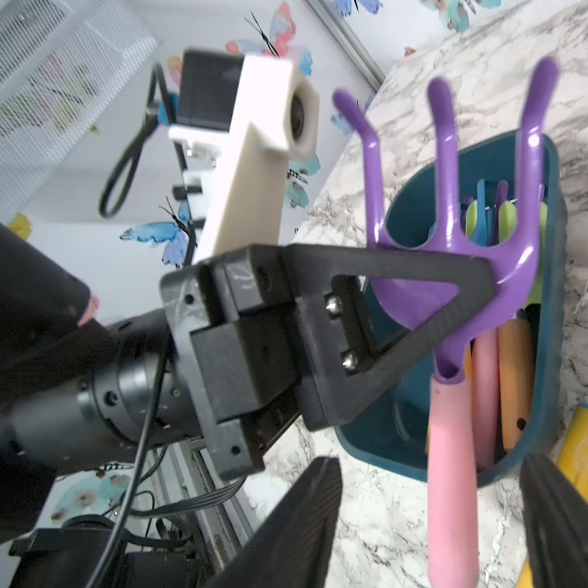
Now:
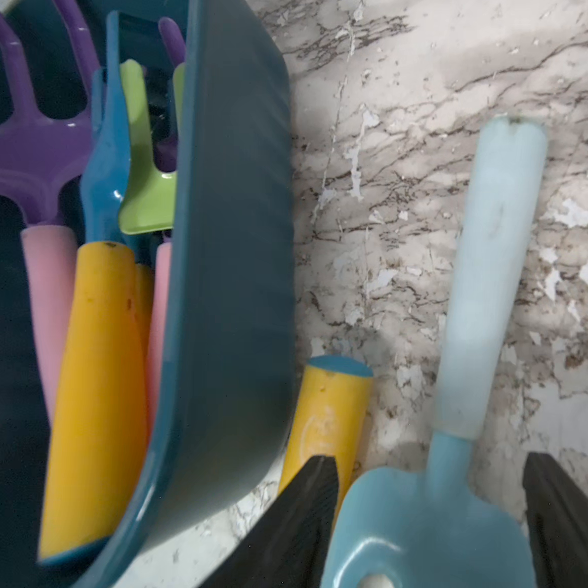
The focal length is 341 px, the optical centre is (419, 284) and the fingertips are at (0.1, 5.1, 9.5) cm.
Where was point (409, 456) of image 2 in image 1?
out of view
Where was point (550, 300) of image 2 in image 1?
out of view
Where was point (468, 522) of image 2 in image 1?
out of view
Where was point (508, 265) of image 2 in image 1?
out of view
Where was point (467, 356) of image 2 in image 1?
out of view
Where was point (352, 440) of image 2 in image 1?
out of view
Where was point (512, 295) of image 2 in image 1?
out of view
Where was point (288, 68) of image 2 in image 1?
[567, 207]
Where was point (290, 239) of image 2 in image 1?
[562, 322]
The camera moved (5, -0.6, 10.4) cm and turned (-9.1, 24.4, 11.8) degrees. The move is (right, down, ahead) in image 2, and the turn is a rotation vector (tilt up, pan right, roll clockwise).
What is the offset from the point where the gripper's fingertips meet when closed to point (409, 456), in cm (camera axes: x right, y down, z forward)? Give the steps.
In image 1: out of view, so can't triangulate
Estimated depth ≈ 12.7 cm
Right of the camera ≈ -0.4 cm
Down from the camera ≈ 6.0 cm
Offset = (right, down, depth) - fingertips = (-0.4, 6.0, 12.7) - (0.1, 5.1, 9.5) = (-0.5, 0.9, 3.2) cm
Would the fingertips close on that exact spot? no
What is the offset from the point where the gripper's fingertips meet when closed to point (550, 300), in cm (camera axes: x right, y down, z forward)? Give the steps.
In image 1: out of view, so can't triangulate
Estimated depth ≈ 12.2 cm
Right of the camera = (x - centre x) · depth / focal length = (550 - 419) · 12.2 / 341 = 4.7 cm
Down from the camera = (y - centre y) · depth / focal length = (300 - 284) · 12.2 / 341 = 0.6 cm
Offset = (right, down, depth) - fingertips = (4.7, 0.6, 12.2) - (0.1, 5.1, 9.5) = (4.6, -4.5, 2.7) cm
Would the fingertips close on that exact spot? no
